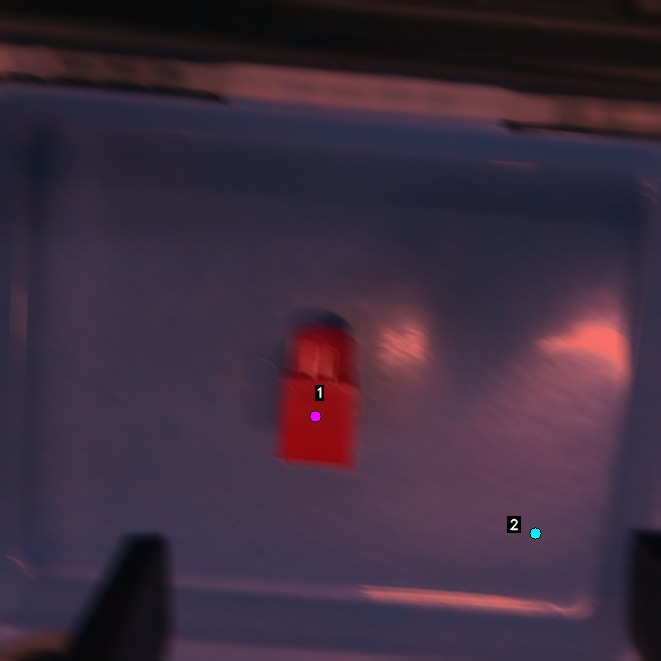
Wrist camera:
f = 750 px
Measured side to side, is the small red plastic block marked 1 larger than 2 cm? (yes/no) yes
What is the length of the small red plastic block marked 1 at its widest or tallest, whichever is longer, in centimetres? 6.2 cm
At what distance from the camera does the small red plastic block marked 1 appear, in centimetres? 31.8 cm
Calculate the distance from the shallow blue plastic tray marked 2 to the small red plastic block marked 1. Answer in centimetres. 12.9 cm
